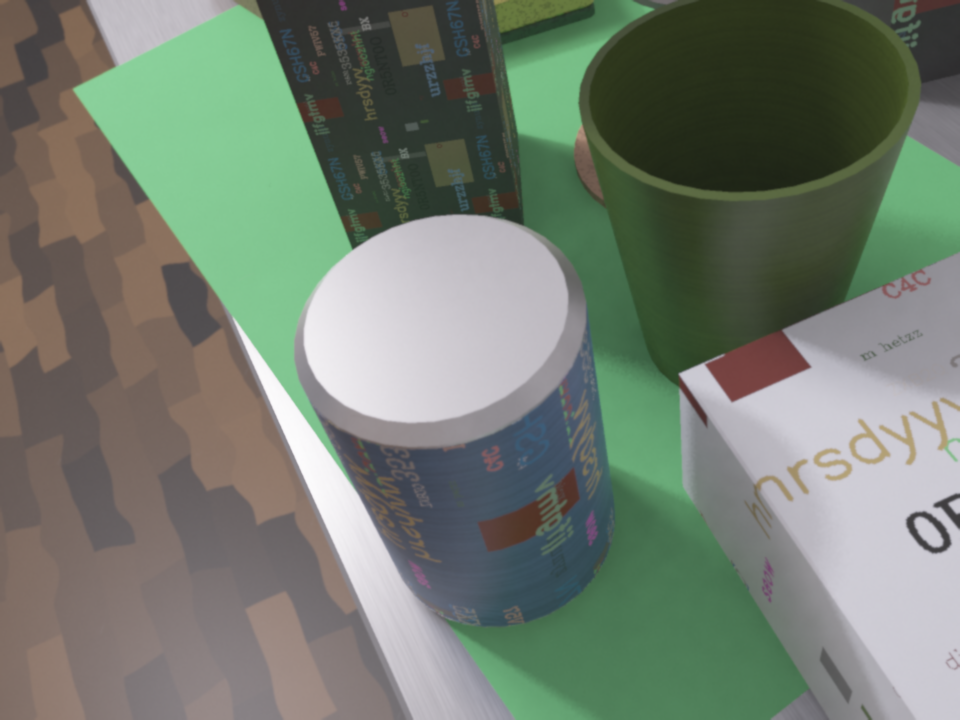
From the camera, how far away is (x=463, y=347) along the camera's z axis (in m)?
0.24

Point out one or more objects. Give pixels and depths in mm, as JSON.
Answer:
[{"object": "can", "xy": [466, 413], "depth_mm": 232}]

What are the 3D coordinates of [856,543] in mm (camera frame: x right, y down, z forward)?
(90, 44, 247)

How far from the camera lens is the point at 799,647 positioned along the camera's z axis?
0.929 ft

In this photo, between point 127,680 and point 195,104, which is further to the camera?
point 127,680

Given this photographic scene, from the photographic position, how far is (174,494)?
4.621 ft

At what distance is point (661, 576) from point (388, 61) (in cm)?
19.0

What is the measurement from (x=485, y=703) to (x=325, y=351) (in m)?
0.12

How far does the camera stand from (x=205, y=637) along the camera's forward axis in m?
1.27

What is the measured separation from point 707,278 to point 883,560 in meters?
0.09

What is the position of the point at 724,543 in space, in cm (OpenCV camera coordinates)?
(7.5, 5.6, 31.4)

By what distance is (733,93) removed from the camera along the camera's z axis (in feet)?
1.10

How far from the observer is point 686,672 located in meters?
0.30

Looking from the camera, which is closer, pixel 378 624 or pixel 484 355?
pixel 484 355

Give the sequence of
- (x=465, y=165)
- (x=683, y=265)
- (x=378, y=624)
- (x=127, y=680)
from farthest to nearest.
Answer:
1. (x=127, y=680)
2. (x=465, y=165)
3. (x=378, y=624)
4. (x=683, y=265)

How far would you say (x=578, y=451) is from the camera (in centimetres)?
26.5

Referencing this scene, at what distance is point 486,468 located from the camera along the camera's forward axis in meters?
0.24

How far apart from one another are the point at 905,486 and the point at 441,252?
0.425 ft
